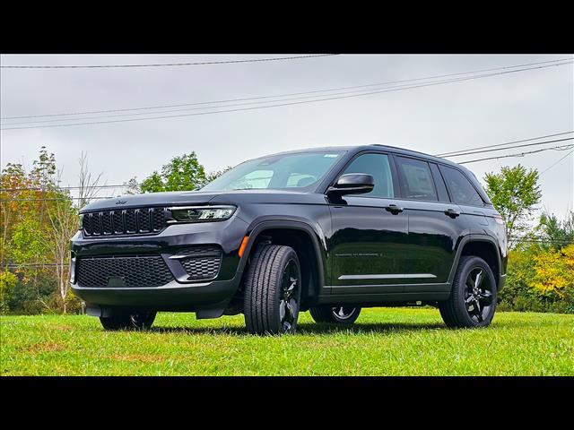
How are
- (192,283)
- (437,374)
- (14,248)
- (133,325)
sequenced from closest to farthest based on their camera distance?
(437,374), (192,283), (133,325), (14,248)

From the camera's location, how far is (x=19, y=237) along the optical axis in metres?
40.0

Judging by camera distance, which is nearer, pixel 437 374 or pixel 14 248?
pixel 437 374

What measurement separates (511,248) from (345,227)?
50.4m

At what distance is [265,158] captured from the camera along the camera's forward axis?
28.5 feet

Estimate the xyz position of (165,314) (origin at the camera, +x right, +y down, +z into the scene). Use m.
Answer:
(-2.11, 1.73, 13.21)

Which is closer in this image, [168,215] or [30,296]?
[168,215]

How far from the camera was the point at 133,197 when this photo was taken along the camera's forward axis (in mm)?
7180

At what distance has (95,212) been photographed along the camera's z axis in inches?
287

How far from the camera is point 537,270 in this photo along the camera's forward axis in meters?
44.5

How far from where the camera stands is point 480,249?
33.1 ft

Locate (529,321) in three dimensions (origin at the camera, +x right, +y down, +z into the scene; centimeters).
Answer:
(414, 182, 1302)

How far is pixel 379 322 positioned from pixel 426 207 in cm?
272

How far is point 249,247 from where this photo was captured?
22.1ft

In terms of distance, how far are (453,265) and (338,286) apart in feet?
7.09

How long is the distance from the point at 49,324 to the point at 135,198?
2.75 meters

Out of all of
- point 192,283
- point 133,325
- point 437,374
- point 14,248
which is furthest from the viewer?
point 14,248

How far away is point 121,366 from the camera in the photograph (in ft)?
16.4

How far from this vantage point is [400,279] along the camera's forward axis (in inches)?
326

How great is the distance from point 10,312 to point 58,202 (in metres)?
8.34

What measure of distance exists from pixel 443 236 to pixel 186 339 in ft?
12.1

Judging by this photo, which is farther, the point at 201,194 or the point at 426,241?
the point at 426,241

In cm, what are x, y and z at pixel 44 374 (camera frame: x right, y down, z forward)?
(-152, 100, 477)
